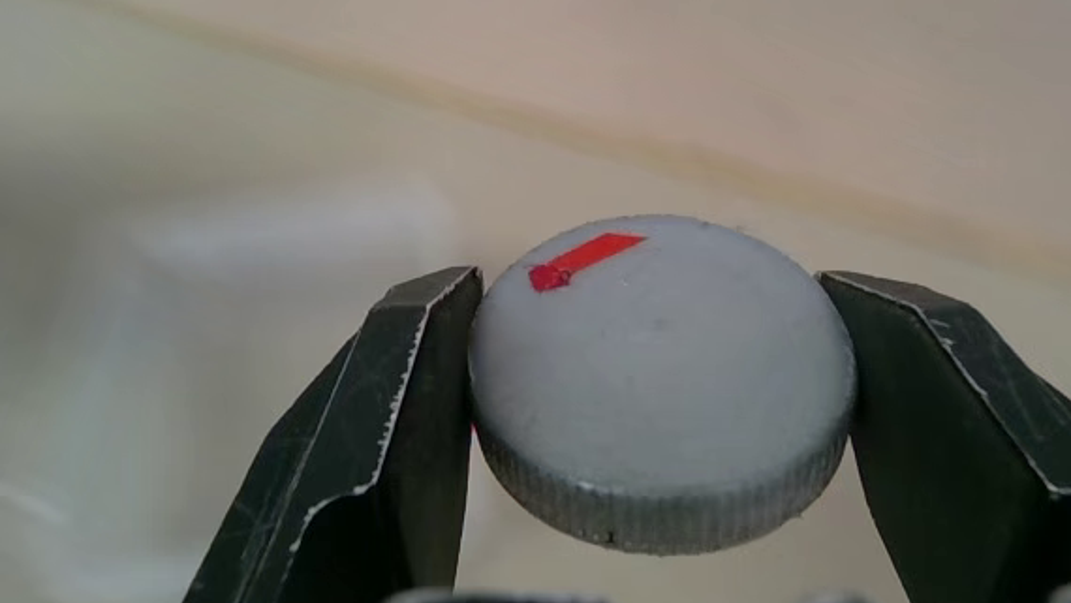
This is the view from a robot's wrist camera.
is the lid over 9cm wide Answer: no
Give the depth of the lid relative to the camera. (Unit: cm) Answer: 8.4cm, roughly.
